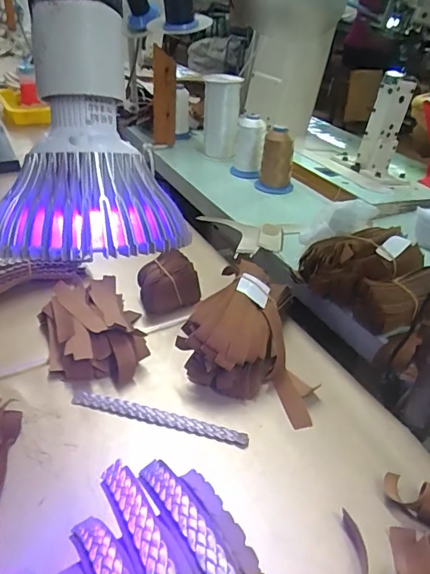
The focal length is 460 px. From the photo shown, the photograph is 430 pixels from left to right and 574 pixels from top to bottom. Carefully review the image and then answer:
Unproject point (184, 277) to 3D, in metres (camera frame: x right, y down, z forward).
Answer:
(-0.038, -0.012, 0.572)

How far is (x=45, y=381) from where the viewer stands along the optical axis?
1.514 feet

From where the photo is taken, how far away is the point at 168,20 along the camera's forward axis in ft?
2.950

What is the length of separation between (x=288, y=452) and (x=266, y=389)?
0.069 meters

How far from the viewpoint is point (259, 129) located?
30.81 inches

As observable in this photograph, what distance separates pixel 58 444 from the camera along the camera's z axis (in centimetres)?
40.3

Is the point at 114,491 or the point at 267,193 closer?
the point at 114,491

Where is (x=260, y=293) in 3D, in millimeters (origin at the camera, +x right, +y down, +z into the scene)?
(51, 7, 504)

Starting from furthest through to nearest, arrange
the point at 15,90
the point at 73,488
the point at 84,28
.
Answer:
the point at 15,90, the point at 73,488, the point at 84,28

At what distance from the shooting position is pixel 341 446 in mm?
411

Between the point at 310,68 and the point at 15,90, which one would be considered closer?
the point at 310,68

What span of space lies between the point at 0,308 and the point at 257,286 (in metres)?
0.309

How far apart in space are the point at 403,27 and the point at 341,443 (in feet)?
2.003

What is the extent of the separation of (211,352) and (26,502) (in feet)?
0.635

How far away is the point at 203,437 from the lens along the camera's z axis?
16.17 inches

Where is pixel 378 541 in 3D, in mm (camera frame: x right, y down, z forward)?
(124, 193, 345)

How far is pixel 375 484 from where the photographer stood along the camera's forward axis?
1.245 feet

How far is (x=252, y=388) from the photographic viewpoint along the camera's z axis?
445 millimetres

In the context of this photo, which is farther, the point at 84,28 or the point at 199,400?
the point at 199,400

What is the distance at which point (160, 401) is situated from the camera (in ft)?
1.448

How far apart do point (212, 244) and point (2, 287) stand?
30.2 centimetres

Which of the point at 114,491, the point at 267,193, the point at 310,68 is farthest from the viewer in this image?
the point at 310,68

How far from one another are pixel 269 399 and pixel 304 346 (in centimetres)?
9.5
